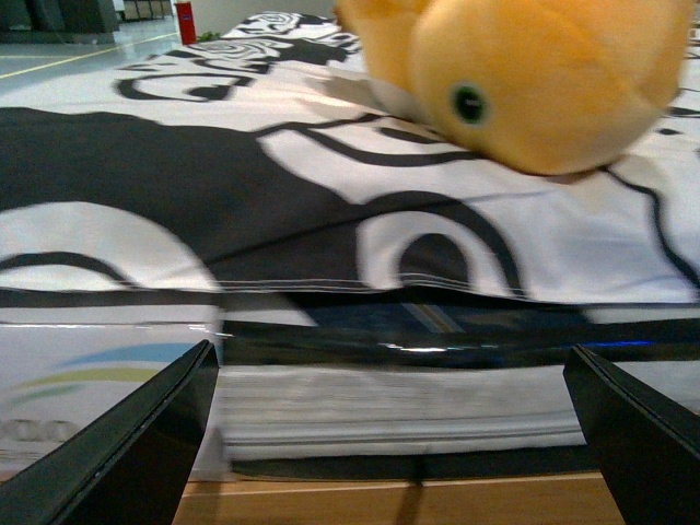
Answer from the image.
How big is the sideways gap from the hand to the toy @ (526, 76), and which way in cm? right 5.6 cm
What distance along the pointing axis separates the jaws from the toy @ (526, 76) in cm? 9.6 cm
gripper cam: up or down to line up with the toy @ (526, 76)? up
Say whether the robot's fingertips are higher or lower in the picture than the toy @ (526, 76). lower
